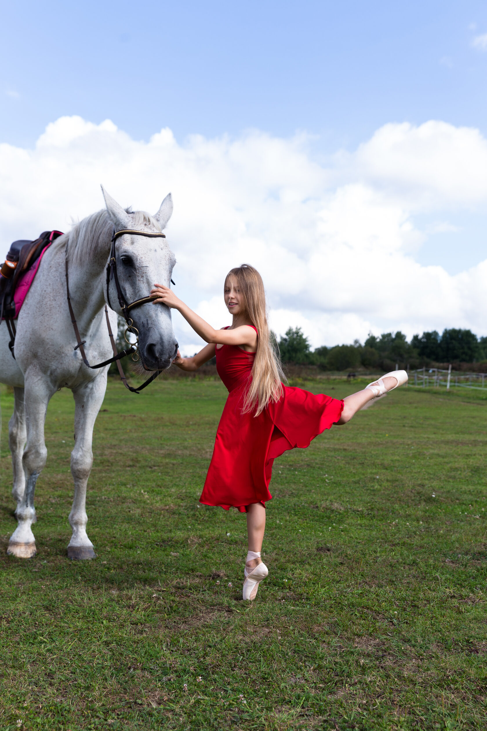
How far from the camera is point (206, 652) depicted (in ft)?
9.61

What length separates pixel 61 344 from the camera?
14.3 ft

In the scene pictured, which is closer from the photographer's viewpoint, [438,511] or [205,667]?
[205,667]

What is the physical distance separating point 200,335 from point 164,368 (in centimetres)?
35

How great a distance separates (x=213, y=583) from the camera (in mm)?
3959

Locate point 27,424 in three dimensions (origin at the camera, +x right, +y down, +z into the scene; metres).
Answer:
(-1.92, 0.52, 4.49)

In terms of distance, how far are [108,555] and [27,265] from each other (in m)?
2.81

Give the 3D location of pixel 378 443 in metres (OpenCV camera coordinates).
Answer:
(3.29, 1.90, 12.31)

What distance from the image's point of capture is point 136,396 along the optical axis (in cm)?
2547

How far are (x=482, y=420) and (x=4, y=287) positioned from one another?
17089mm

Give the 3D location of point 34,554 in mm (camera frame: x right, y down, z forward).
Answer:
(-1905, 1725, 4621)

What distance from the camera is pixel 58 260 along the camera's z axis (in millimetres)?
4594

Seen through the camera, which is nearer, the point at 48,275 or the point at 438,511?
the point at 48,275

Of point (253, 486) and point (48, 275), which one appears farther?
point (48, 275)

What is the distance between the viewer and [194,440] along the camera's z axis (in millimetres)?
12305

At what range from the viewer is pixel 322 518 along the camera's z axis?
5973 millimetres

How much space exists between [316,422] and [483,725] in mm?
1891

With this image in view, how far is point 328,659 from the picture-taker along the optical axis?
2.86 m

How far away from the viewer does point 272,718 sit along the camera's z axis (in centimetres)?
236

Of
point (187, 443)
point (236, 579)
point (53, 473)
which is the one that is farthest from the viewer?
point (187, 443)

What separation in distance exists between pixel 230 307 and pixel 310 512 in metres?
3.42

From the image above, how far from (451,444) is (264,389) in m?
9.96

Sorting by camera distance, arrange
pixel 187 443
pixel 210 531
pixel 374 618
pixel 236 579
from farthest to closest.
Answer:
1. pixel 187 443
2. pixel 210 531
3. pixel 236 579
4. pixel 374 618
